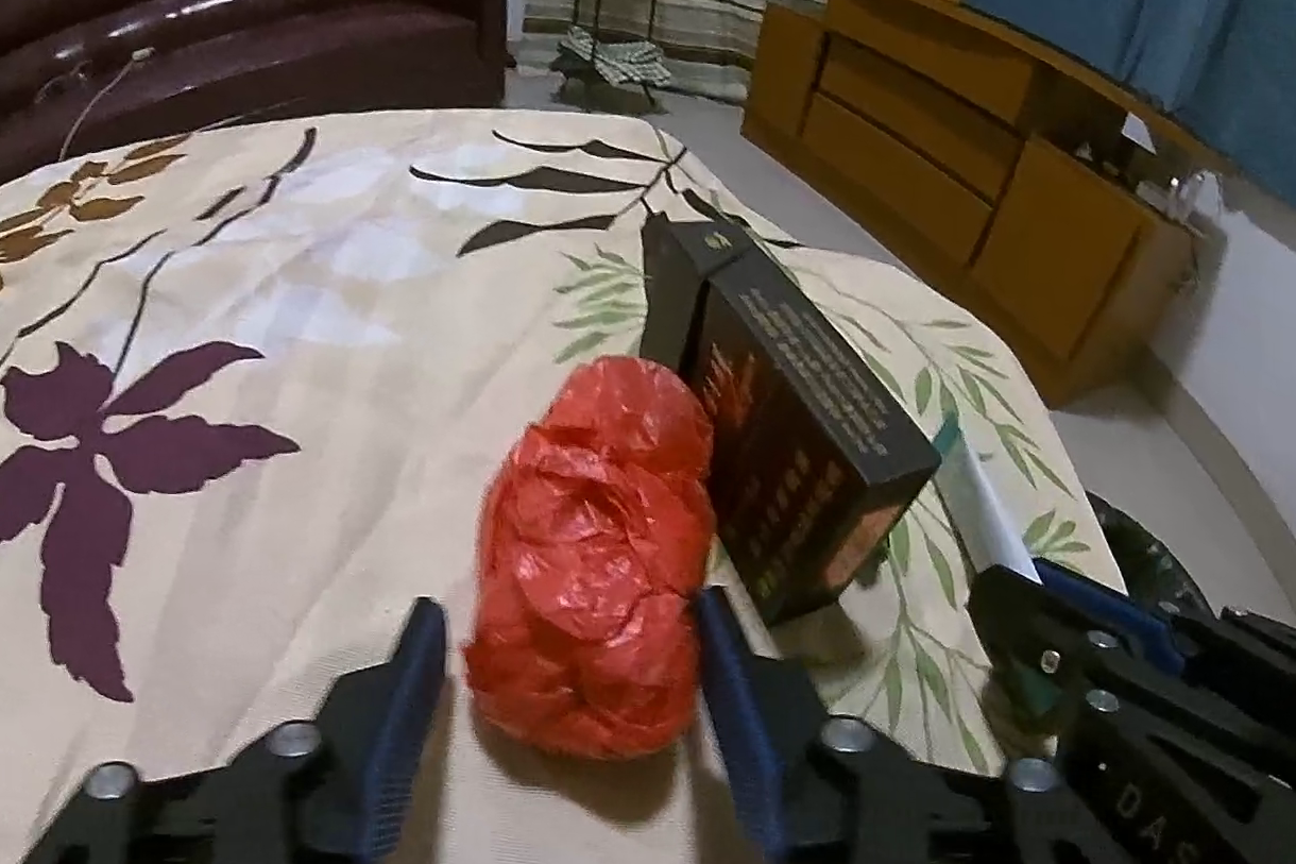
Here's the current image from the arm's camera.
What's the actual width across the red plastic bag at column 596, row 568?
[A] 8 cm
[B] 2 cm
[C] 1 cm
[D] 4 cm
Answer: D
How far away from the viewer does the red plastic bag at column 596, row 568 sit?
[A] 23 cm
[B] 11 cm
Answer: B
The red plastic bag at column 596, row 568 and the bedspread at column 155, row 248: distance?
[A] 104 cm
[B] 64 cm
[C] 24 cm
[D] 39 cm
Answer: C
